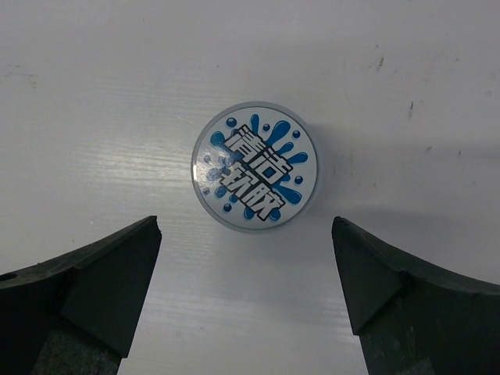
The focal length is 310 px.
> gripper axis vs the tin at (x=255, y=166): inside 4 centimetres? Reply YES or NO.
YES.
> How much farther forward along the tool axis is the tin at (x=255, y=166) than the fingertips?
Approx. 1.9 centimetres.
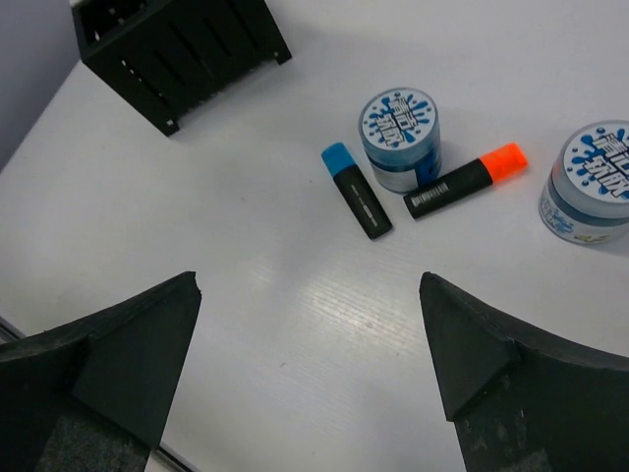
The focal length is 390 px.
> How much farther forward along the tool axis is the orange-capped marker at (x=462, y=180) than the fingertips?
Approx. 16.5 centimetres.
